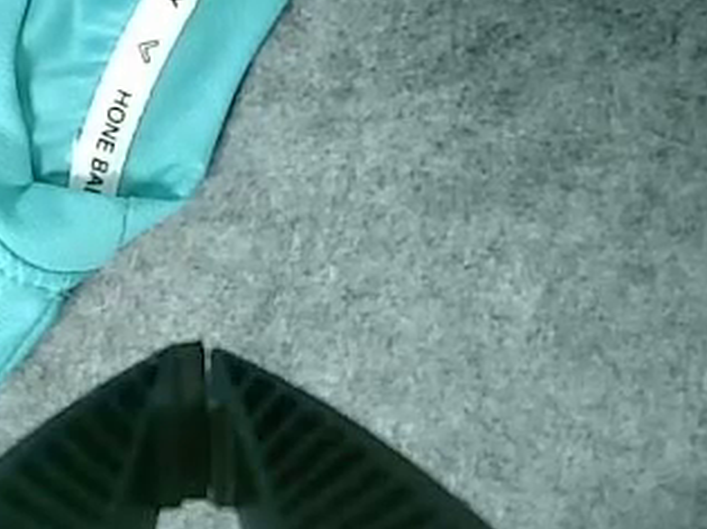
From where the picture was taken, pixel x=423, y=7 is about 8.0 inches away.
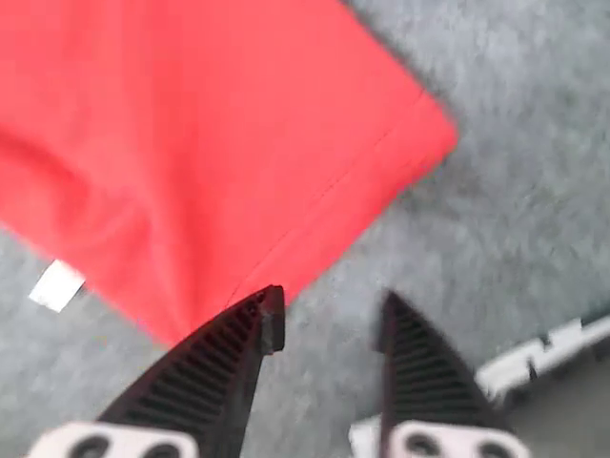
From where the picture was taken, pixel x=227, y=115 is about 6.6 inches away.
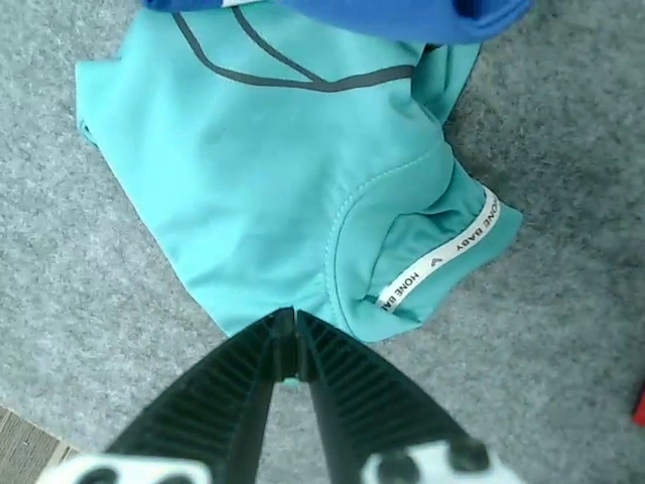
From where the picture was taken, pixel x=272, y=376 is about 4.6 inches away.
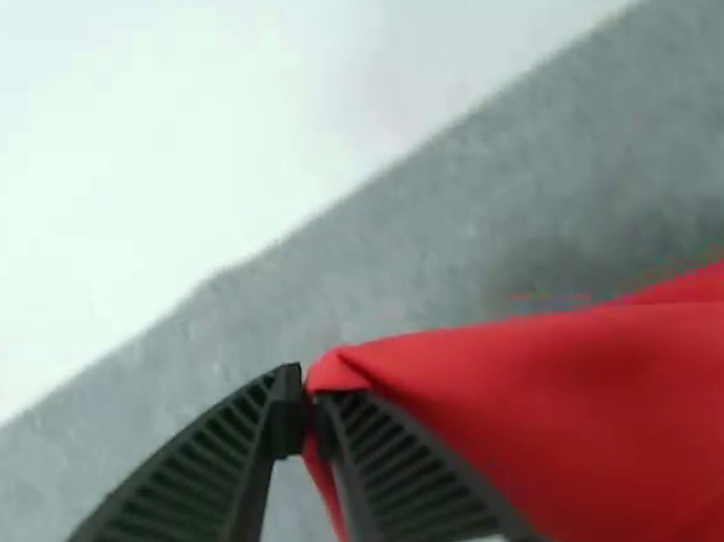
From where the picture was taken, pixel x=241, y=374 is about 13.6 inches away.
